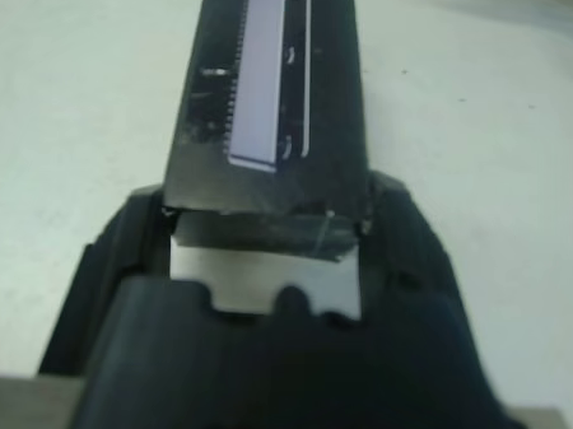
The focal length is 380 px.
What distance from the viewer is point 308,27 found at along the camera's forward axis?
0.124 metres

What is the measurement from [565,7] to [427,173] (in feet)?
0.614

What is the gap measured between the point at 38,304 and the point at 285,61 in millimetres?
111

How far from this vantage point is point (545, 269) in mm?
147

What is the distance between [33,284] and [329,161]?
0.105 metres

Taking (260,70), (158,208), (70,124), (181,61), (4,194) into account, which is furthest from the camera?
(181,61)

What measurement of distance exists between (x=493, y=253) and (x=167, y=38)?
181 mm

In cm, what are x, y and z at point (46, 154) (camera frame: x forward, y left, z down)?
(14.7, 9.7, -2.4)

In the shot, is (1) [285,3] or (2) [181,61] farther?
(2) [181,61]

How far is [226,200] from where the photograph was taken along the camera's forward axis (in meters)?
0.093

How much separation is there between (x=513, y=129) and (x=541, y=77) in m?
0.049

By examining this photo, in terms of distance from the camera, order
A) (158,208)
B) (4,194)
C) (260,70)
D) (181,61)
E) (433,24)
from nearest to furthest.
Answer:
(158,208) → (260,70) → (4,194) → (181,61) → (433,24)

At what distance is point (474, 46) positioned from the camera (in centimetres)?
21.6

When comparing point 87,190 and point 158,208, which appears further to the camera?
point 87,190

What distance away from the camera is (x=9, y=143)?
0.147 m

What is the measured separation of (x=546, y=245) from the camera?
153mm

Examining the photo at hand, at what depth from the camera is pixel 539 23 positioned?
235mm

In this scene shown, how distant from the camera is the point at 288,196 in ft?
0.308

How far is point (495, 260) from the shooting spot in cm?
14.6

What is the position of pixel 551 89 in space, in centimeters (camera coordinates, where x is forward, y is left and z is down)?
(20.3, -13.7, -6.5)

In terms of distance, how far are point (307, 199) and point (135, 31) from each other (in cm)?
15.8

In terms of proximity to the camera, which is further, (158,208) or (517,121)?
(517,121)

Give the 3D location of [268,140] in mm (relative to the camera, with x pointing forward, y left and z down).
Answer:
(102, 5, -20)
